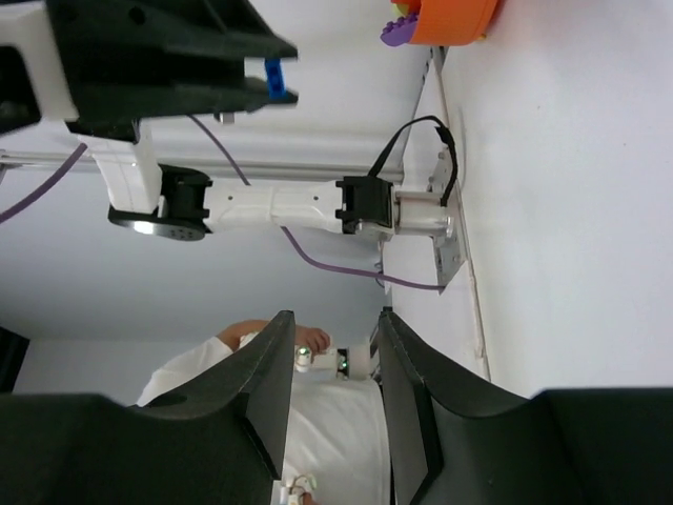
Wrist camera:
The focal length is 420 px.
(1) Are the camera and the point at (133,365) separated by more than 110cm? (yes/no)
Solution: yes
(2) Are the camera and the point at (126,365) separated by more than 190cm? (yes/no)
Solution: yes
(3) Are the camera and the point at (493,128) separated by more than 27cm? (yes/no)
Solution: yes
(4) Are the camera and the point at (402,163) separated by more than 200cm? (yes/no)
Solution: no
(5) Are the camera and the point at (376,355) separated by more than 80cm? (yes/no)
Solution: yes
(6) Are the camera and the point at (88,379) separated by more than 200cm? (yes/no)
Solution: yes
